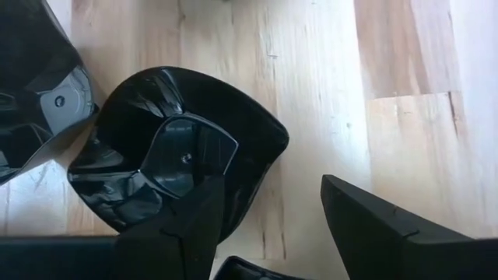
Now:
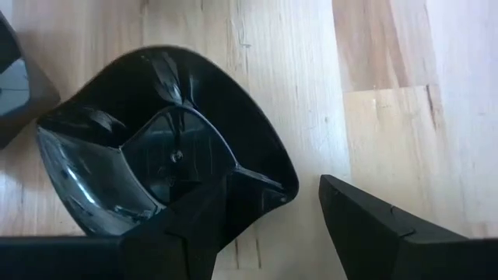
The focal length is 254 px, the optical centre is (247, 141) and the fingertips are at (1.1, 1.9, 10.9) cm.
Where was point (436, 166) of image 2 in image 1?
[457, 171]
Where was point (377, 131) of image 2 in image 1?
[397, 135]
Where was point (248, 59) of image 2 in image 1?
[275, 69]
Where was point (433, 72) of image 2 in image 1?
[456, 79]
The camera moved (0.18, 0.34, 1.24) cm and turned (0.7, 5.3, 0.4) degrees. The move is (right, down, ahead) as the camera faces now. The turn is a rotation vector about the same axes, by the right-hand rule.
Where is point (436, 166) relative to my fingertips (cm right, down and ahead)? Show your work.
Match in image 1: (457, 171)
Lens distortion: small
Corrected for the turn = (457, 171) rotated by (-0.7, -5.3, -0.4) degrees = (421, 171)
Parallax in x = 421 - 436 = -15 px
Pixels from centre = 421 - 247 = 174 px
Depth = (focal length * move right - pixels from centre * move ahead) / parallax = (254 * 0.18 - 174 * 1.24) / (-15) = (45.72 - 215.76) / (-15) = -170.04 / (-15) = 11.3 cm
Right of the camera = (x - centre x) * depth / focal length = (436 - 247) * 11.3 / 254 = 8.4 cm
Down from the camera = (y - centre y) * depth / focal length = (166 - 141) * 11.3 / 254 = 1.1 cm
Offset = (right, down, depth) - fingertips = (8.4, 1.1, 11.3) - (1.1, 1.9, 10.9) = (7.3, -0.8, 0.4) cm
If I closed now, would that point be between the fingertips? no
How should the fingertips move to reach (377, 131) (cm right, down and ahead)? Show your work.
Match in image 1: (397, 135)
Lens distortion: small, but the parallax is too slight for a reliable depth
Depth ~ 11.5 cm
Right of the camera = (x - centre x) * depth / focal length = (377 - 247) * 11.5 / 254 = 5.9 cm
Down from the camera = (y - centre y) * depth / focal length = (131 - 141) * 11.5 / 254 = -0.5 cm
Offset = (right, down, depth) - fingertips = (5.9, -0.5, 11.5) - (1.1, 1.9, 10.9) = (4.8, -2.4, 0.6) cm
If I closed now, would that point be between the fingertips? no
